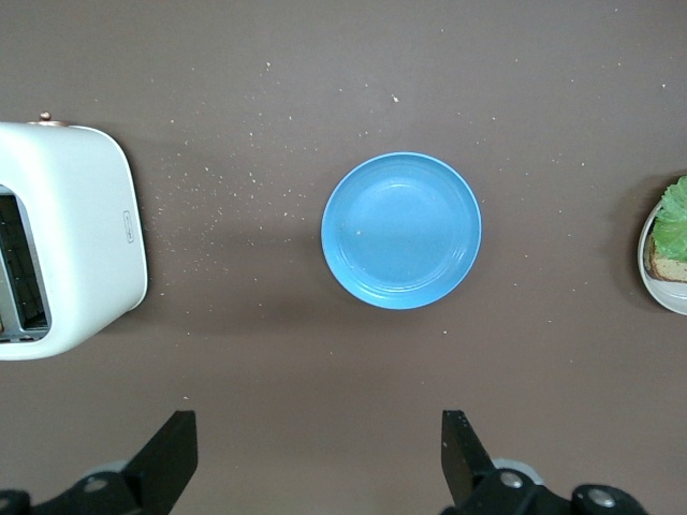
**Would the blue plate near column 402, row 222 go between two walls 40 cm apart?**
Yes

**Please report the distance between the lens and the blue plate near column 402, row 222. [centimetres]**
Roughly 52.7 cm from the viewpoint.

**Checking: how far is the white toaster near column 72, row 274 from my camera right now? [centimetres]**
38.7 cm or so.

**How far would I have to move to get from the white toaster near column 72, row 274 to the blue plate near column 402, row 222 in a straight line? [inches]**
Straight line: 14.2 in.

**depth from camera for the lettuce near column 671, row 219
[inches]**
Approximately 19.8 in.

